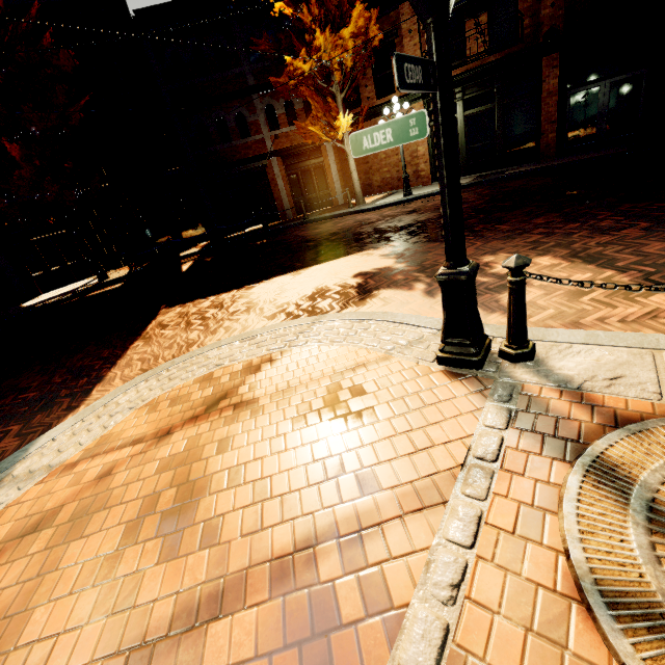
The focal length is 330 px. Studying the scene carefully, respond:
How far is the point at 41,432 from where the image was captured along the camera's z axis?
4.00m

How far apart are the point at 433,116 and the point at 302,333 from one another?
3005 mm

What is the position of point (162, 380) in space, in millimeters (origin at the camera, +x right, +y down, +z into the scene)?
(-2225, 633, 4355)

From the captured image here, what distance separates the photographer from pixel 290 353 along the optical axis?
4207mm

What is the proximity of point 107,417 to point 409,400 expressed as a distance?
344cm

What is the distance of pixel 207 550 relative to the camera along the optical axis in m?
1.96

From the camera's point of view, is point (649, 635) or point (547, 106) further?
point (547, 106)

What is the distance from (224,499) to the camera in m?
2.26

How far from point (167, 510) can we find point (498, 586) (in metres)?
2.05

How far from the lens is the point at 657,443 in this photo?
1.85 meters

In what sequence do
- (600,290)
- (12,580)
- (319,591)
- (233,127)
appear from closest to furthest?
(319,591) → (12,580) → (600,290) → (233,127)

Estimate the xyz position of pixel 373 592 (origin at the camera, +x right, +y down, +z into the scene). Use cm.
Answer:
(19, 124, 158)

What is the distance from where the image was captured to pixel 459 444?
2.21m

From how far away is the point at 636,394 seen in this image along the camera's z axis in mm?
2195

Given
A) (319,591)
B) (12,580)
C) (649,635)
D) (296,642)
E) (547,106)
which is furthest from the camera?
(547,106)

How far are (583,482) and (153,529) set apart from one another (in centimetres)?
259

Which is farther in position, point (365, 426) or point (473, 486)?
point (365, 426)

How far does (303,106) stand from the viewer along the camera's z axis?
1695 cm

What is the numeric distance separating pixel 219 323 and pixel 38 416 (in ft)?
9.10

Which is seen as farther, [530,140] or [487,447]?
[530,140]

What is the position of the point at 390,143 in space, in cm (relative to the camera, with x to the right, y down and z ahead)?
(41, -135, 239)

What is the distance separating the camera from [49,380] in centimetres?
551

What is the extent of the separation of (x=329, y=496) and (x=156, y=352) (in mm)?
4519
